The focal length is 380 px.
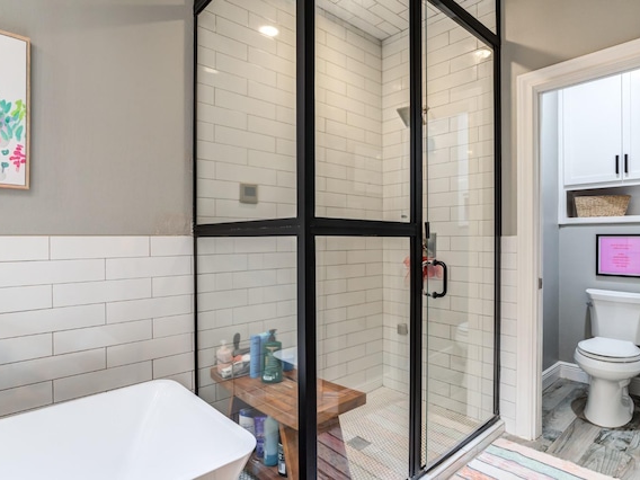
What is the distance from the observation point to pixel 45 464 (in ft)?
3.62

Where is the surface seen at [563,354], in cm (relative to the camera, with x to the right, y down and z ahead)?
(211, 99, 324)

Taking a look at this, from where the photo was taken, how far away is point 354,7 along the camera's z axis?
1.52 meters

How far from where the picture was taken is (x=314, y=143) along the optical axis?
129cm

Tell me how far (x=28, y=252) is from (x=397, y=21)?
5.62 feet

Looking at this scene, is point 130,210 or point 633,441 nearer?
point 130,210

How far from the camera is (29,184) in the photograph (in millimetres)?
1365

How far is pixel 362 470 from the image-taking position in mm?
1556

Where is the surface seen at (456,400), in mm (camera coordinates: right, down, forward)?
(767, 898, 2107)

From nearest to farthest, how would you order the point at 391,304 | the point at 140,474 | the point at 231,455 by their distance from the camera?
the point at 231,455 → the point at 140,474 → the point at 391,304

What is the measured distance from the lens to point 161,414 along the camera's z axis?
4.21 feet

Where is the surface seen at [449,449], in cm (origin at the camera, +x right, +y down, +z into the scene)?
(67, 109, 196)

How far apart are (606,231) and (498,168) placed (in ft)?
4.91

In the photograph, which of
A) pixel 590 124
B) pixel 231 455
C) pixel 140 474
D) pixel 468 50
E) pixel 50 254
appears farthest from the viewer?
pixel 590 124

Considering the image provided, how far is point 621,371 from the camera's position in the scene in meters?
2.37

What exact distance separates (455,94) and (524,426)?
6.39 ft

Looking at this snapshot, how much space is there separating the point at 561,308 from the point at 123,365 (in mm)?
3382

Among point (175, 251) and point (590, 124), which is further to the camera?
point (590, 124)

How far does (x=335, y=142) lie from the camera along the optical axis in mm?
1428

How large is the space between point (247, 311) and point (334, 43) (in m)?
1.10

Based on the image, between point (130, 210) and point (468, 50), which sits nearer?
point (130, 210)

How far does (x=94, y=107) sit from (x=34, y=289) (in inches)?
28.2

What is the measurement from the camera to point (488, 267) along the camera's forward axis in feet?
7.45
